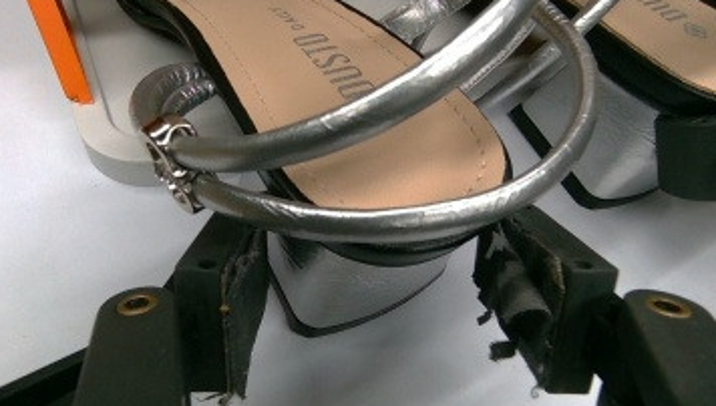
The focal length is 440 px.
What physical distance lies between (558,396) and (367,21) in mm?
110

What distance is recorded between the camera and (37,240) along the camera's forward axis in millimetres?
117

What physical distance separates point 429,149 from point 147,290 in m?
0.053

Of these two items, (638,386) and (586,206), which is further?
(586,206)

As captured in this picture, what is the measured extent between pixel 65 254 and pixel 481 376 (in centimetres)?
11.9

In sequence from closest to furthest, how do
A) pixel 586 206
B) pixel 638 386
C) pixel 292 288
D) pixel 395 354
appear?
pixel 638 386 → pixel 292 288 → pixel 395 354 → pixel 586 206

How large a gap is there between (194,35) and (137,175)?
2.13 inches

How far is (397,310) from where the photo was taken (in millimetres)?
125

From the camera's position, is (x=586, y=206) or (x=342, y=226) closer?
(x=342, y=226)

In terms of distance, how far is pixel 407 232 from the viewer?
2.48 inches

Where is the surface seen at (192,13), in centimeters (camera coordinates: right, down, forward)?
(-3.8, -4.4, 9.8)

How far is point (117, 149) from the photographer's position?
125 mm

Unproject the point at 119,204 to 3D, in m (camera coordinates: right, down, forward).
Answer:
(-0.072, 0.000, 0.128)

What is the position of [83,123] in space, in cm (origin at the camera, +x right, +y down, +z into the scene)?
(-8.3, -2.4, 12.7)

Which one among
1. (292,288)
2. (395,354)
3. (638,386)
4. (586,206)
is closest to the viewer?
(638,386)

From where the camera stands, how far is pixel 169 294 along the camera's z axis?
0.214ft

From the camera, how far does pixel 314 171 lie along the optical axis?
7.3 cm

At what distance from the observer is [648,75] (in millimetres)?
127

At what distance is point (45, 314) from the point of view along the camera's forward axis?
10.7 centimetres

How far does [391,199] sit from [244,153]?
0.024 metres

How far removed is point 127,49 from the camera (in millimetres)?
152

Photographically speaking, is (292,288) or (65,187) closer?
(292,288)

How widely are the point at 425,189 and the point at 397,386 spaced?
0.064 m
